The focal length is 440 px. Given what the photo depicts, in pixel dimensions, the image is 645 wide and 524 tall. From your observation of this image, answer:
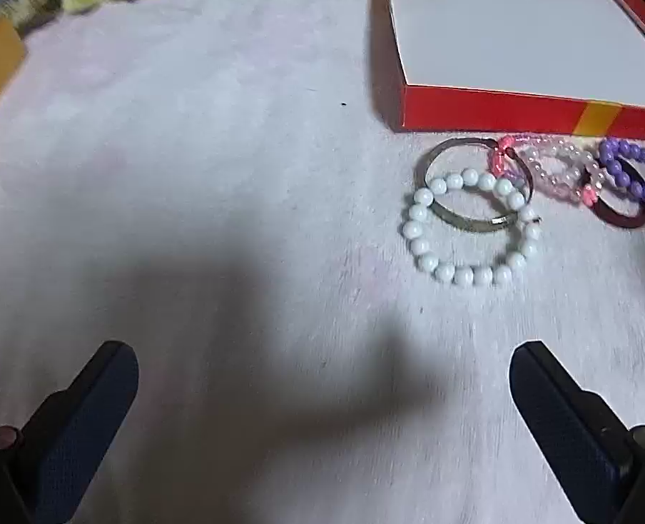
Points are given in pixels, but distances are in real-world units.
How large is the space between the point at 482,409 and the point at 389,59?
9.71 inches

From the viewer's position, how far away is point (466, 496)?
0.527 feet

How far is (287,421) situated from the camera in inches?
7.17

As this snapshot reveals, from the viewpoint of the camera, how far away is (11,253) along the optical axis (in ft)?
0.785

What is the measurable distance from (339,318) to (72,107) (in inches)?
11.30

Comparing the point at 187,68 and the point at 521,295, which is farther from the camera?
the point at 187,68

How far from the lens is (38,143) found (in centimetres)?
29.2

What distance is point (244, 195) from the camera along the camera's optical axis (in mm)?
241

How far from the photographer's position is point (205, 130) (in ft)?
0.889

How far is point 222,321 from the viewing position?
205 millimetres

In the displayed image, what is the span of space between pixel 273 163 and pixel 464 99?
4.63 inches

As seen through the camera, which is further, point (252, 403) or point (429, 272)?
point (429, 272)

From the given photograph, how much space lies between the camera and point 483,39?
29.3 cm

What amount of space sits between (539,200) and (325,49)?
0.195 meters

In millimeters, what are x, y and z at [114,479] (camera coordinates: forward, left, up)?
(174, 98, -106)

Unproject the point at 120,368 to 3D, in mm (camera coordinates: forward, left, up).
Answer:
(99, 50, -27)

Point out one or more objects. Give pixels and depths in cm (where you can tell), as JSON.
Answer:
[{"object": "metal bangle", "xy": [439, 157]}, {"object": "white bead bracelet", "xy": [417, 221]}, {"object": "shallow red box", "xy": [570, 115], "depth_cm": 22.6}, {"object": "pale bed cover", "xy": [215, 157], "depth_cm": 25.8}]

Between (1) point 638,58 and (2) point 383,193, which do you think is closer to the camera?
(2) point 383,193
